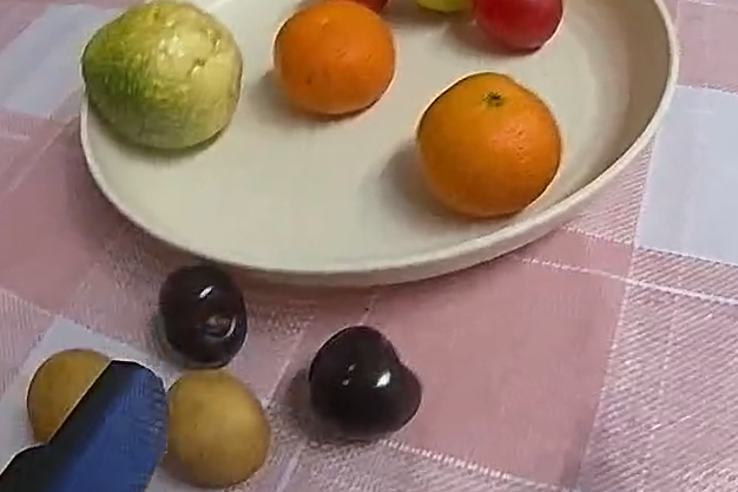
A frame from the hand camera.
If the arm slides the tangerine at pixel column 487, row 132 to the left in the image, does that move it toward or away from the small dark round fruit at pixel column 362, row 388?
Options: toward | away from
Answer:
toward
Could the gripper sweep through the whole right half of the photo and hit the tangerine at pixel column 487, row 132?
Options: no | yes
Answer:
yes
